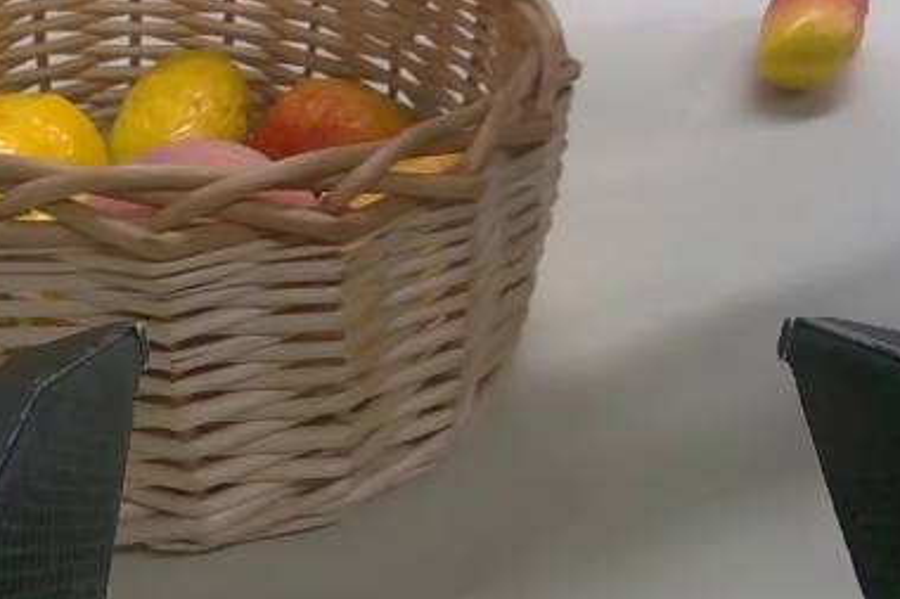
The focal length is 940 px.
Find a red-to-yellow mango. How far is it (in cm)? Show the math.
Location: (815, 27)
Opposite edges: (764, 19), (861, 43)
Apparent span = √((861 - 764)² + (43 - 19)²) = 100 px
Real span ≈ 4.4 cm
Depth = focal length × real span / apparent span = 940 × 4.4 / 100 = 41.4 cm
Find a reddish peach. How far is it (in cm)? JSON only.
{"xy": [335, 114], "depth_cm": 31.6}
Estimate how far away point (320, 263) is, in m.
0.193
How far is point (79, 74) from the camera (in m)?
0.346
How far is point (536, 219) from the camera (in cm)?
23.3
